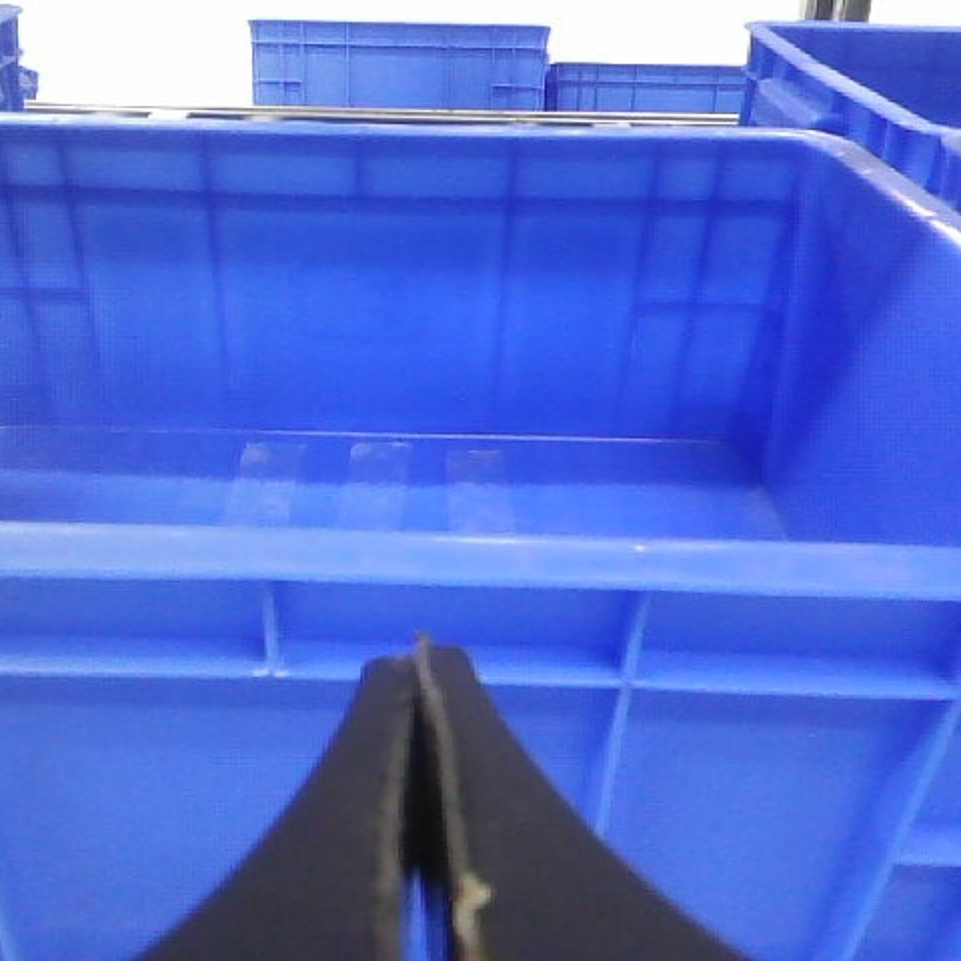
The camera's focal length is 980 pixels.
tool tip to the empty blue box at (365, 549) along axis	6.2 centimeters
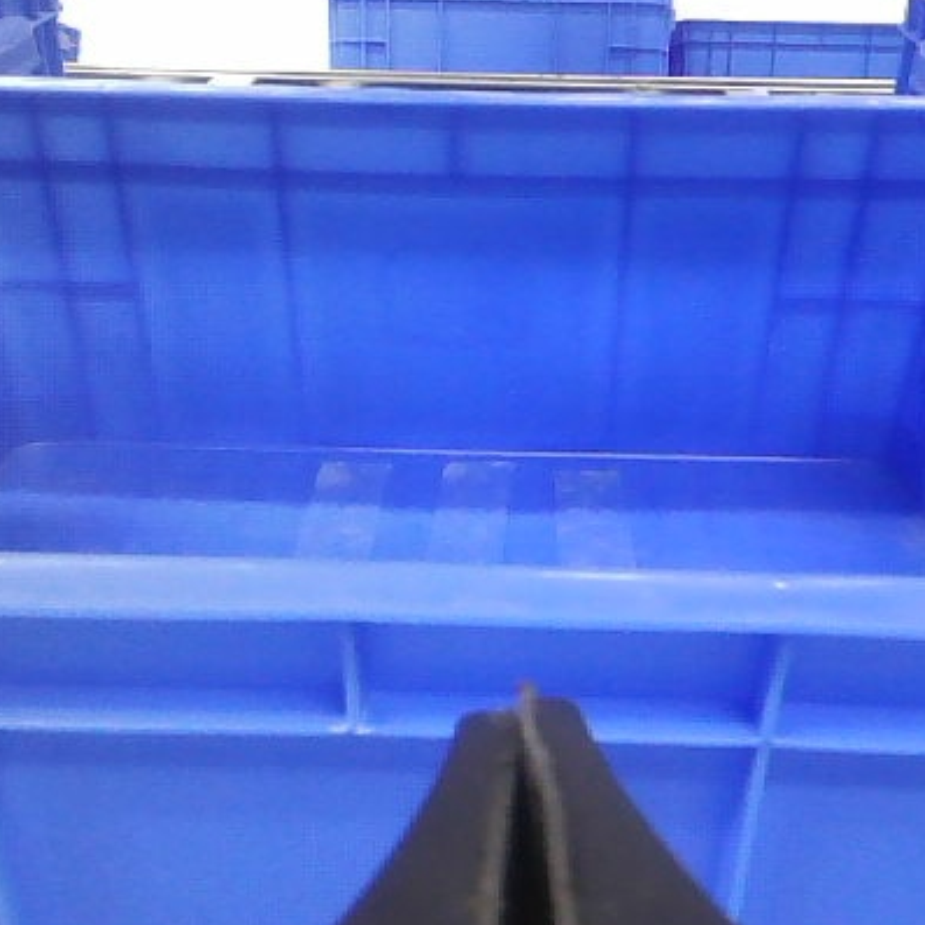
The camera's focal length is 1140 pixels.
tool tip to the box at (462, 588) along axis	6.2 centimeters
